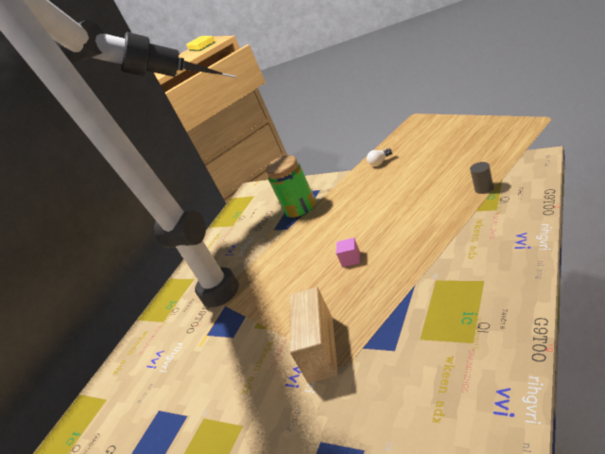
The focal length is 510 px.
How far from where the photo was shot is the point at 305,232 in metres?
0.986

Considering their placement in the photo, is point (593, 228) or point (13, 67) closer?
point (13, 67)

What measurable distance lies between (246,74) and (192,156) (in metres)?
0.605

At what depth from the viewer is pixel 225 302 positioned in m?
0.894

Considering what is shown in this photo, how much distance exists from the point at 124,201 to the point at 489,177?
725mm

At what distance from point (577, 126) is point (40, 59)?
6.707ft

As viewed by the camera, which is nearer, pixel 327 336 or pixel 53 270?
pixel 327 336

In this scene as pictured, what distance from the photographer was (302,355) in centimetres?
65.7

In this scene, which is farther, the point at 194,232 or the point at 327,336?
the point at 194,232

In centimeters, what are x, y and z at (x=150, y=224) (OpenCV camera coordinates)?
(-33.8, -0.5, 112.9)

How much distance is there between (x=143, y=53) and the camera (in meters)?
0.895

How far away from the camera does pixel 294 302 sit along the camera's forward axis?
28.66 inches

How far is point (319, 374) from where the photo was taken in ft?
2.224

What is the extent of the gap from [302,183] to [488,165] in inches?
13.71

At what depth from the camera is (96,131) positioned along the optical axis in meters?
0.699

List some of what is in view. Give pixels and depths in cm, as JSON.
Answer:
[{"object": "bulb", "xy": [378, 156], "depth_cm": 106.2}, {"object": "cube", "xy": [348, 252], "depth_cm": 83.8}, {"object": "block", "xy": [312, 336], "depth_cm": 66.1}, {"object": "jar", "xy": [290, 186], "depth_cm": 99.3}]

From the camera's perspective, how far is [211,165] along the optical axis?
6.221 feet

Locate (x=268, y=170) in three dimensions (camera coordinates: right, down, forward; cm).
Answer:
(-6.6, -11.1, 99.7)
